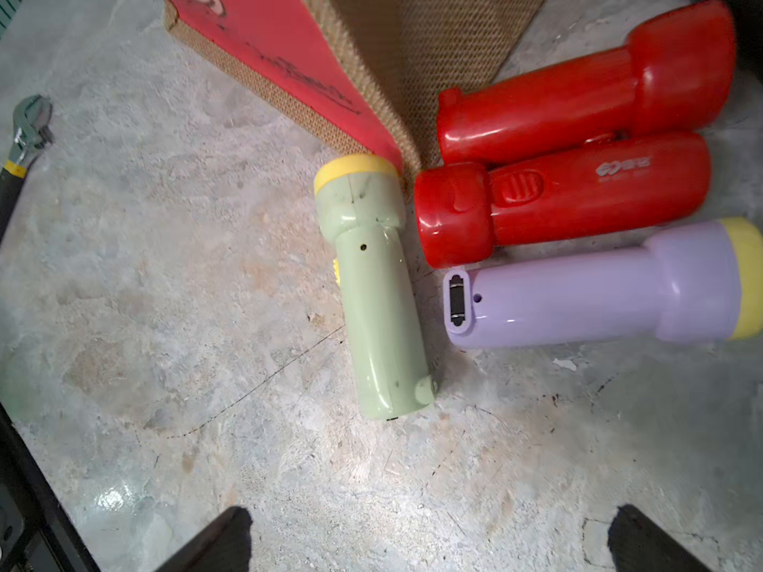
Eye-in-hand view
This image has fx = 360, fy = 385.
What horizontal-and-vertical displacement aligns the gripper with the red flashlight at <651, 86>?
right 9.6 cm, up 10.2 cm
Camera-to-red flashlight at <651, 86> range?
15.4 cm
